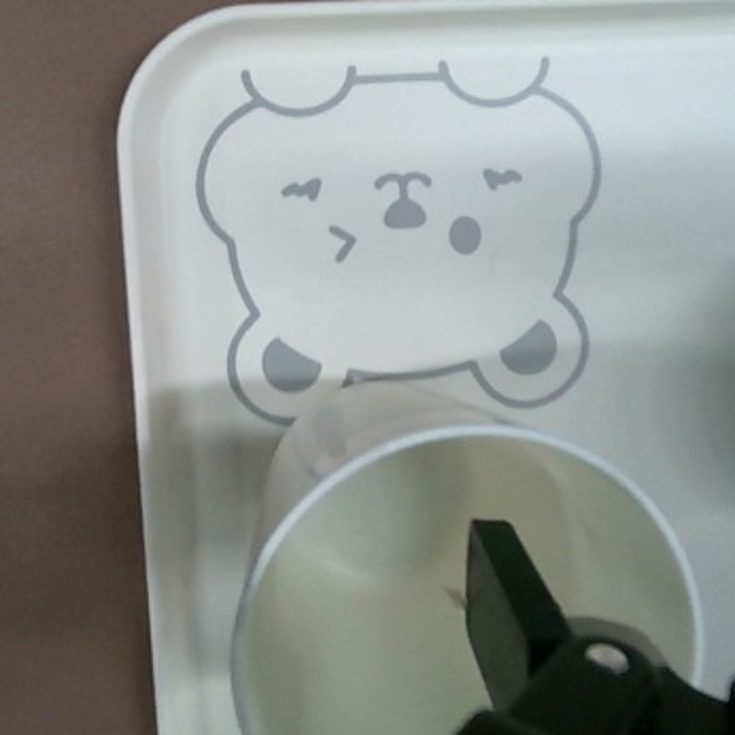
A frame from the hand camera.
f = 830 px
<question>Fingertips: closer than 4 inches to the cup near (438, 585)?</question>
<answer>yes</answer>
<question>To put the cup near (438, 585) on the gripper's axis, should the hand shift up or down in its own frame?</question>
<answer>down</answer>
